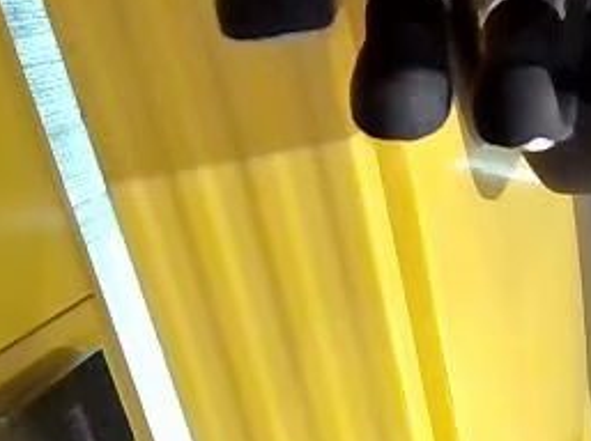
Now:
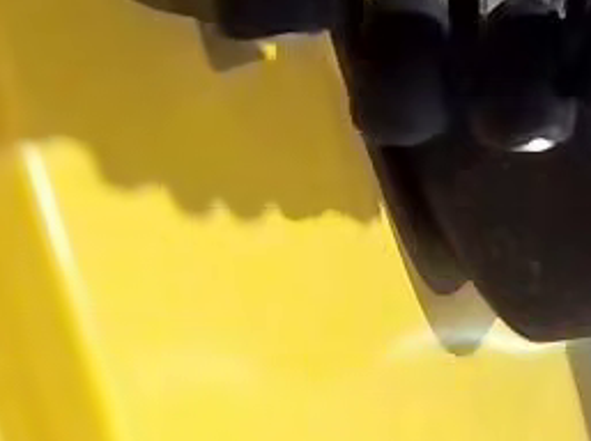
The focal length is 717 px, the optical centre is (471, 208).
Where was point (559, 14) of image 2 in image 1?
on the gripper
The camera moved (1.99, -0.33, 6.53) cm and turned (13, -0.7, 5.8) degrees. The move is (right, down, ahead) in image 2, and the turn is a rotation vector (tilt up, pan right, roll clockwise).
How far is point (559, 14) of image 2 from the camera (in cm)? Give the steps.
Match in image 1: it moves with the camera, so can't triangulate
Estimated depth ≈ 10.5 cm
